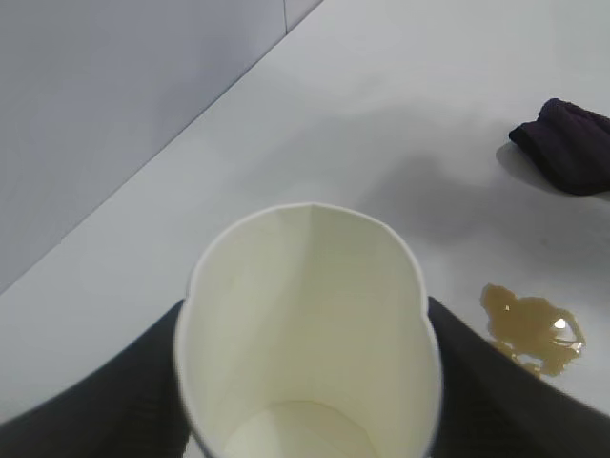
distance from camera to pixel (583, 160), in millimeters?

353 millimeters.

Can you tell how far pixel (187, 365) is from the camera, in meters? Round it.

0.10 meters.

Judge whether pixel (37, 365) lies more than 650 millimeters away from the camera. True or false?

False.

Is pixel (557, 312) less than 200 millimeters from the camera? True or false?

False.

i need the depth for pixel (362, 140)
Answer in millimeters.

412 millimeters.

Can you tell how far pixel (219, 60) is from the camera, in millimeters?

439 millimeters.

